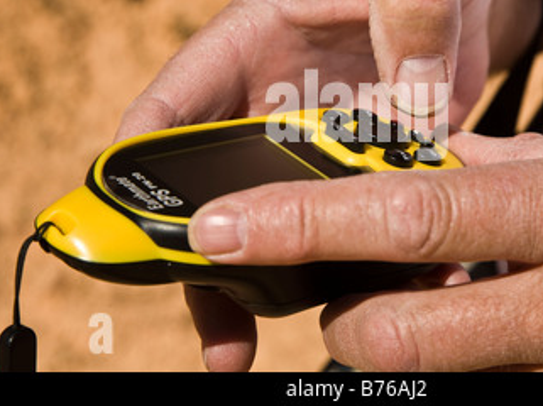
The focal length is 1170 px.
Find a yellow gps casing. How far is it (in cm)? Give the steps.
Position in the image: (208, 170)
Opposite edges: (39, 227), (459, 166)
Apparent span = √((459 - 39)² + (227 - 166)²) = 424 px
True span ≈ 11.9 cm
Distance = focal length × true span / apparent span = 1170 × 11.9 / 424 = 32.8 cm
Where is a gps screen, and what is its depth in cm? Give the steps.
Position in the image: (225, 168)
Opposite edges: (142, 166), (322, 175)
Apparent span = √((322 - 142)² + (175 - 166)²) = 180 px
True span ≈ 5.3 cm
Distance = focal length × true span / apparent span = 1170 × 5.3 / 180 = 34.5 cm
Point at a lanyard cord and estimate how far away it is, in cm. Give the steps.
Position in the image: (21, 268)
Opposite edges: (14, 323), (43, 224)
Apparent span = √((43 - 14)² + (323 - 224)²) = 103 px
True span ≈ 2.9 cm
Distance = focal length × true span / apparent span = 1170 × 2.9 / 103 = 32.9 cm
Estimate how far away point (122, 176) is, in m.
0.330
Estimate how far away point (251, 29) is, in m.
0.395
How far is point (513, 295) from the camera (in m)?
0.312
